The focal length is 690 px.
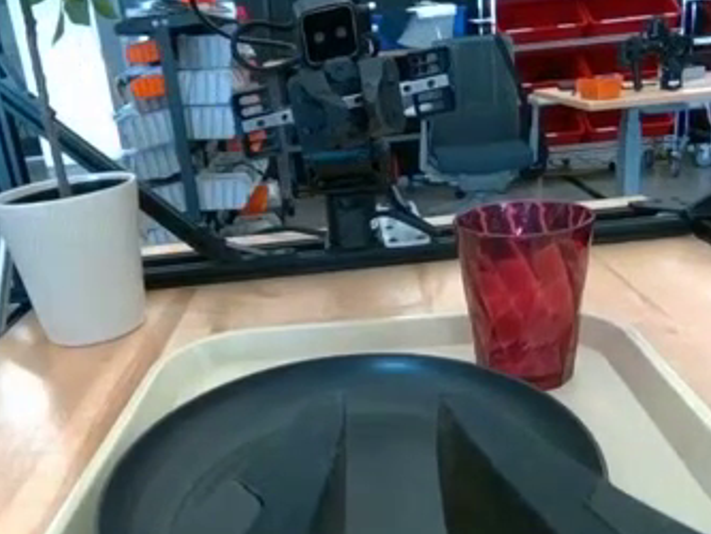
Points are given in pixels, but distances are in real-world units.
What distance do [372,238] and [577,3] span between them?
392.5 cm

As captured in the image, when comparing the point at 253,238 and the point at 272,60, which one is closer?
the point at 272,60

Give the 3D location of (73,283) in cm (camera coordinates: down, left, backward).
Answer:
(1.4, 24.8, -59.1)

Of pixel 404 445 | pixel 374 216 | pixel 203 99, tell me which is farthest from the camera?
pixel 203 99

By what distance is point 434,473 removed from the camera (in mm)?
379

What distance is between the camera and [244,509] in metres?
0.065

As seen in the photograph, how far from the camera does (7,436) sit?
46.4cm

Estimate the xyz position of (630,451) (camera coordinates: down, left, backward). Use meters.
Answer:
(0.104, -0.154, -0.388)

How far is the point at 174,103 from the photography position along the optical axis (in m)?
2.791

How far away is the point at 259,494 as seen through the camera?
0.068 meters

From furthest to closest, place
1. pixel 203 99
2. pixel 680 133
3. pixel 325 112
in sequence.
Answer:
pixel 680 133
pixel 203 99
pixel 325 112

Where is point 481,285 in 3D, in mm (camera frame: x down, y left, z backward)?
(12, -79, -440)

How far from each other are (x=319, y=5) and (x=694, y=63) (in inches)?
116.56

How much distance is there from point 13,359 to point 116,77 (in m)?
2.420

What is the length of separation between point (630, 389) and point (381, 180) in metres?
0.368

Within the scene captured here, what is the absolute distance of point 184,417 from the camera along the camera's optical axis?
404 mm

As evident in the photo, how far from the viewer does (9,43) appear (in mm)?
670

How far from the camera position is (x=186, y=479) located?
372 millimetres

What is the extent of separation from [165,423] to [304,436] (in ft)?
1.085

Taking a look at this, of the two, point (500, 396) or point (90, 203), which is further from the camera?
point (90, 203)

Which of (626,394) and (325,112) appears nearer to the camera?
(626,394)

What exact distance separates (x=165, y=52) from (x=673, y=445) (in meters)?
2.696

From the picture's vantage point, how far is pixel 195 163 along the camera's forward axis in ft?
9.758
